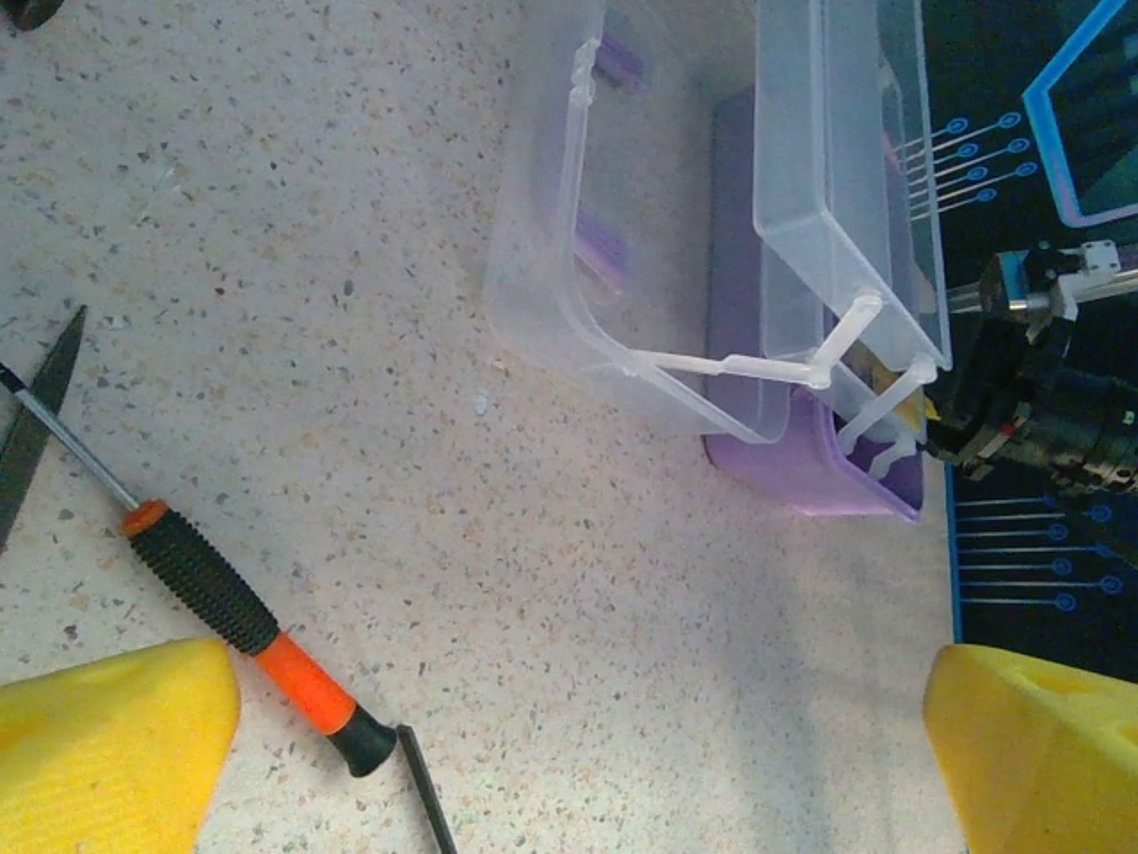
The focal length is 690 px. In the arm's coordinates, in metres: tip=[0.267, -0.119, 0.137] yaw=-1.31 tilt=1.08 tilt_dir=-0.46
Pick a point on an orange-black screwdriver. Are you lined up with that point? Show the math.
Orange-black screwdriver: pixel (240, 623)
Spot straight below the gripper: (192, 643)
Gap right in the image ≈ 0.007 m
Gap up in the image ≈ 0.005 m
Image right, in the arm's axes = (cos(yaw), sin(yaw)) = (cos(-1.31), sin(-1.31)) = (0.258, -0.966)
Image up, in the arm's axes = (-sin(yaw), cos(yaw)) = (0.966, 0.258)
Move = gap right × image right + gap up × image up = 0.007 × (0.258, -0.966) + 0.005 × (0.966, 0.258) = (0.007, -0.005) m
Goal = tip + move = (0.267, -0.119) + (0.007, -0.005) = (0.274, -0.124) m
Distance to move = √(0.007² + (-0.005)²) = 0.009 m
Lined up (within 0.02 m)? 0.009 < 0.02, so yes
